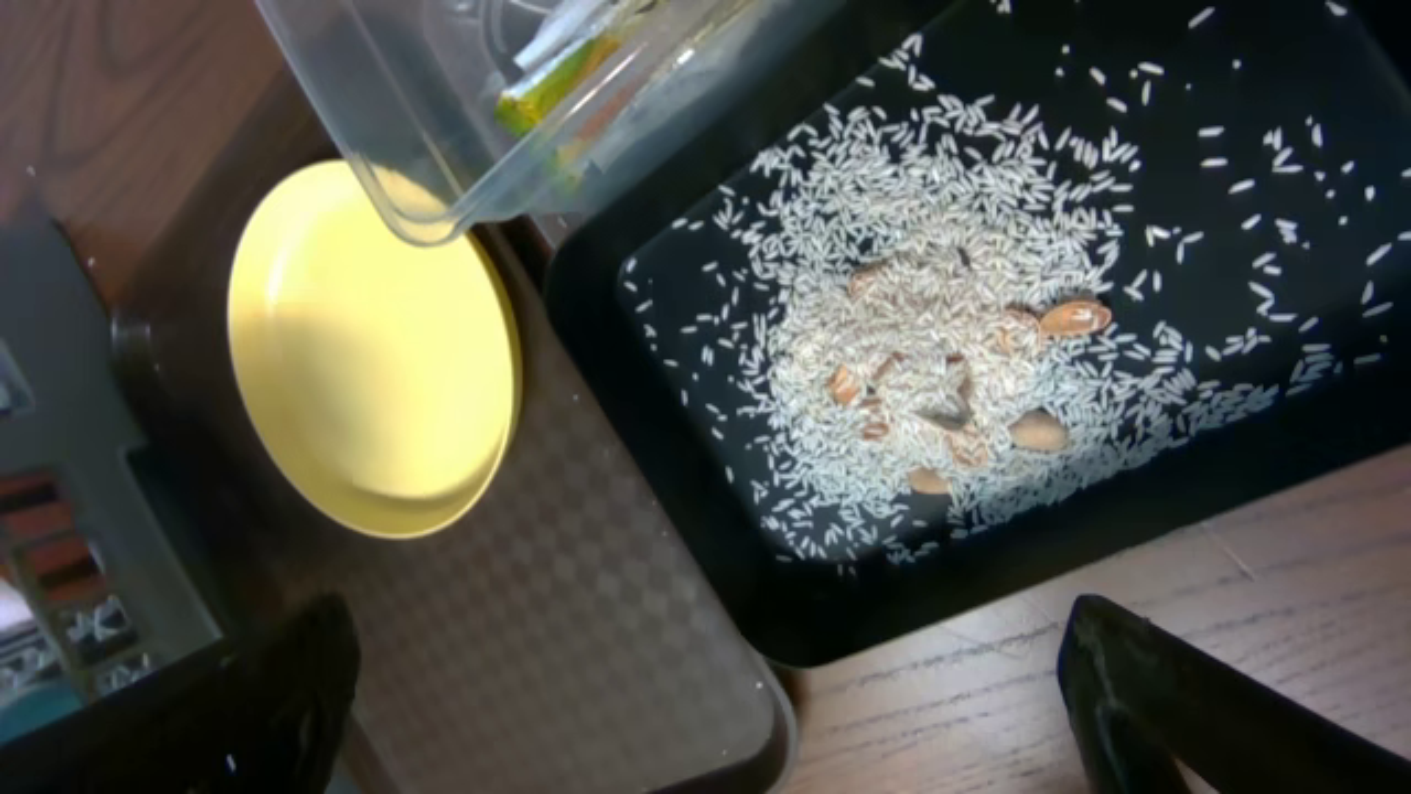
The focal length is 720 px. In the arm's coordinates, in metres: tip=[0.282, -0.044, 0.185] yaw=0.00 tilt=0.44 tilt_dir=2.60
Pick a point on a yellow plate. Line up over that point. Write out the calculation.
Yellow plate: pixel (375, 342)
Spot straight below the gripper: (893, 391)
Error right in the picture: about -0.258 m
Error up in the picture: about 0.004 m
Picture right, in the arm's axes = (cos(yaw), sin(yaw)) = (cos(0.00), sin(0.00)) = (1.000, 0.000)
Picture up, in the arm's axes = (-sin(yaw), cos(yaw)) = (0.000, 1.000)
Move = error right * picture right + error up * picture up = -0.258 * (1.000, 0.000) + 0.004 * (0.000, 1.000) = (-0.258, 0.004) m
New position = tip + move = (0.282, -0.044) + (-0.258, 0.004) = (0.024, -0.040) m
Distance to move = sqrt((-0.258)^2 + 0.004^2) = 0.258 m
Lined up before moving (within 0.02 m)? 0.258 >= 0.02, so no
